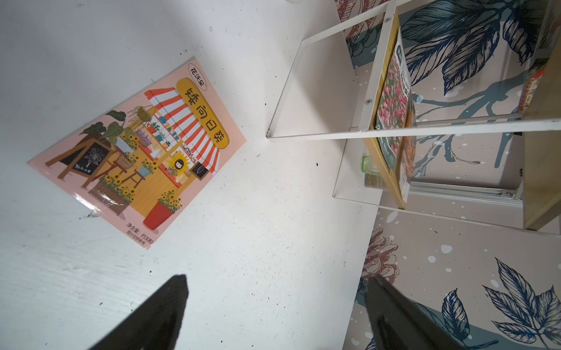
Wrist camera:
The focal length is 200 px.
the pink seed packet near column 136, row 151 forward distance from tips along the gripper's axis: 12 cm
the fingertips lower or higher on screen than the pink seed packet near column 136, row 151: lower
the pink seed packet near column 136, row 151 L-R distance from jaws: left 14 cm
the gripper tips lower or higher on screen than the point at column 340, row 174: lower
